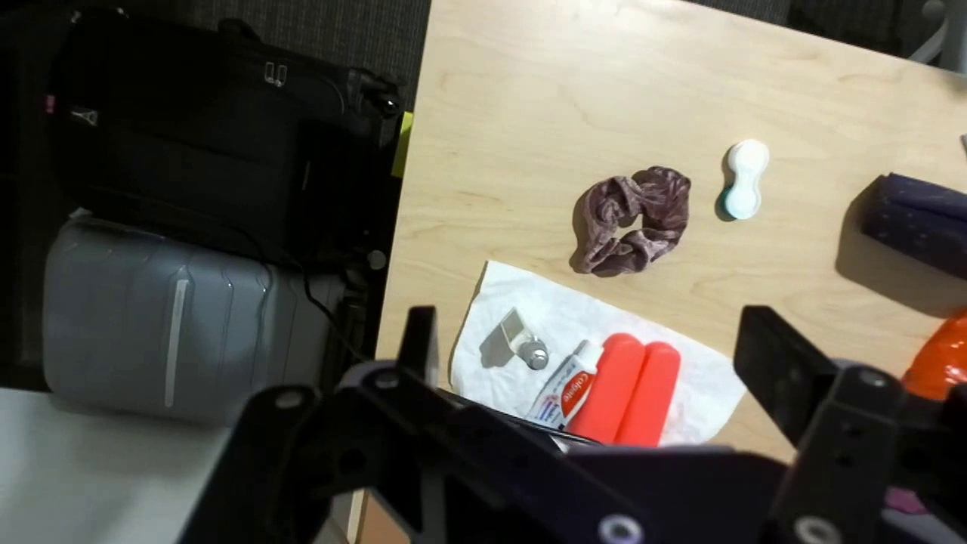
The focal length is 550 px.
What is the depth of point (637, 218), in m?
0.47
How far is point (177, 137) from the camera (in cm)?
91.5
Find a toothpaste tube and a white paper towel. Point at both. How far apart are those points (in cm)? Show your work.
Toothpaste tube: at (562, 397), depth ≈ 50.6 cm
White paper towel: at (569, 318), depth ≈ 49.4 cm
Gap in the image plane ≈ 7.4 cm
Depth gap = 50.6 − 49.4 = 1.2 cm
Distance = √(gap in the image plane² + depth gap²) = √(7.4² + 1.2²) = 7.5 cm
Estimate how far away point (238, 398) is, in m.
1.06
